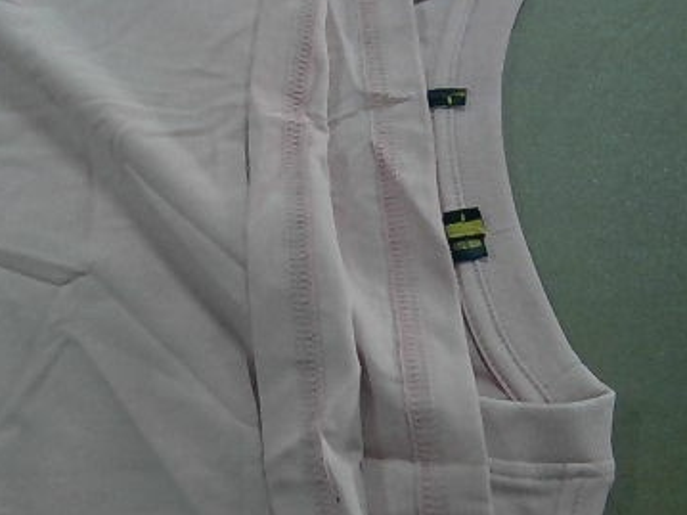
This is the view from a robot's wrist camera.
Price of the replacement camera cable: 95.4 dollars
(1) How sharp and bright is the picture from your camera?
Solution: The picture is rather dim and slightly soft, with muted colours.
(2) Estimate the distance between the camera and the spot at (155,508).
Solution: 253 mm
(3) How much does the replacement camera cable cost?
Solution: 95.4 dollars
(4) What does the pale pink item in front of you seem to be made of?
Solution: It seems to be made of a soft, thin fabric, such as cotton jersey.
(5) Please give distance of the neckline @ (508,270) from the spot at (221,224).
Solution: 92 mm
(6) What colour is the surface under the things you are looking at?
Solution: Dull green
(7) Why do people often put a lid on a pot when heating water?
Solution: A lid keeps the heat in, so the water boils sooner.
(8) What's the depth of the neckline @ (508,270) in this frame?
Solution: 271 mm
